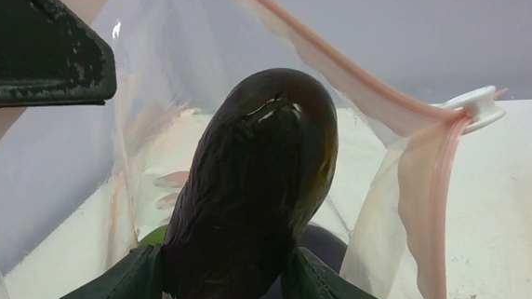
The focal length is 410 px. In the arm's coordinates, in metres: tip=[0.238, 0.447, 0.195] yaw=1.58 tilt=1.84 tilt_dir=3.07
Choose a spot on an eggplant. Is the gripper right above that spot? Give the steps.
Eggplant: pixel (252, 196)
Going straight down, the gripper lands: below the picture
Gap right in the picture ≈ 0.019 m
Gap up in the picture ≈ -0.019 m, ignoring height (the point only appears above the landing spot because of the viewpoint)
Picture right, in the arm's axes = (cos(yaw), sin(yaw)) = (cos(1.58), sin(1.58)) = (-0.009, 1.000)
Picture up, in the arm's axes = (-sin(yaw), cos(yaw)) = (-1.000, -0.009)
Move = gap right × picture right + gap up × picture up = 0.019 × (-0.009, 1.000) + (-0.019) × (-1.000, -0.009) = (0.019, 0.019) m
New position = tip + move = (0.238, 0.447) + (0.019, 0.019) = (0.257, 0.466) m
Length of the move = √(0.019² + 0.019²) = 0.027 m
Lined up (within 0.02 m)? 0.027 ≥ 0.02, so no
